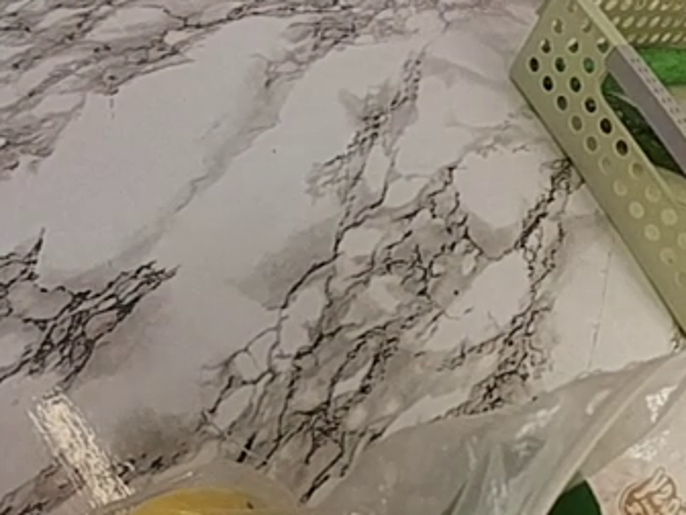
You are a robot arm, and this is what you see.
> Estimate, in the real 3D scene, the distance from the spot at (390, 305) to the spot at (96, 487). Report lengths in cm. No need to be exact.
14 centimeters
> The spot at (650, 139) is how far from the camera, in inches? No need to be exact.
12 inches
